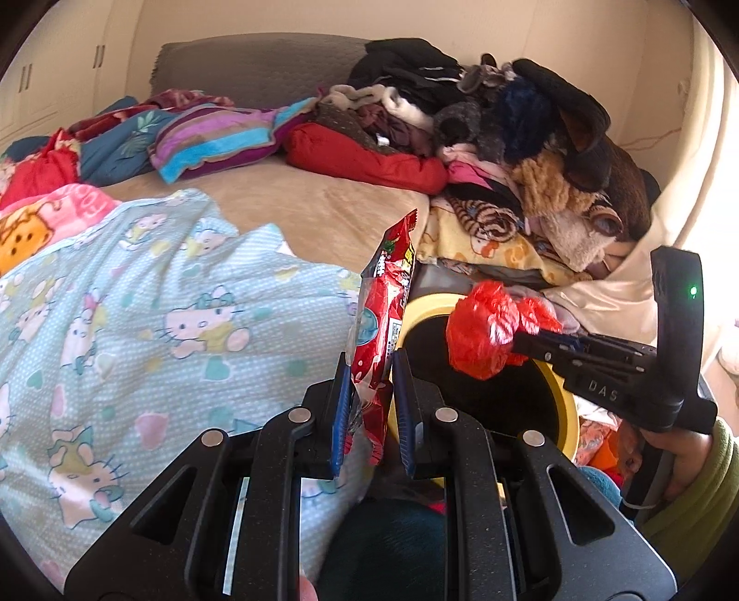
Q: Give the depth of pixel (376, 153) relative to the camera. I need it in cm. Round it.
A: roughly 79 centimetres
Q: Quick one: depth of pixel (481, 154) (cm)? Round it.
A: roughly 75 centimetres
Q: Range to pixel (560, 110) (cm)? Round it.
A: roughly 57 centimetres
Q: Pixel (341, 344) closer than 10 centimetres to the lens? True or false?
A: false
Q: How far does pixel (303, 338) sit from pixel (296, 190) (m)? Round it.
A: roughly 0.47 metres
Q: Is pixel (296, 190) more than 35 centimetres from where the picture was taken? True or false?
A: true
